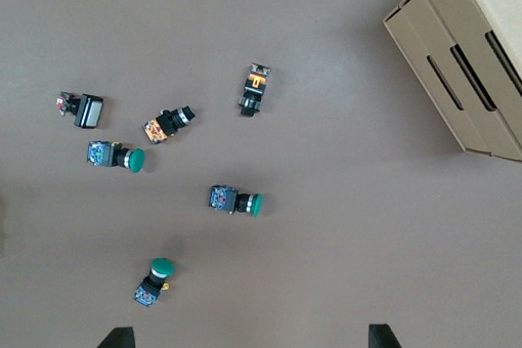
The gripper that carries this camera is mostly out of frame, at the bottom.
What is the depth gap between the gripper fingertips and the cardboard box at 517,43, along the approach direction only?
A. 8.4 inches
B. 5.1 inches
A
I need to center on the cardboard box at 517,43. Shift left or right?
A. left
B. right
B
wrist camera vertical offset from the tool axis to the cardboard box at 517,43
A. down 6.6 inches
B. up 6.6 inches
B
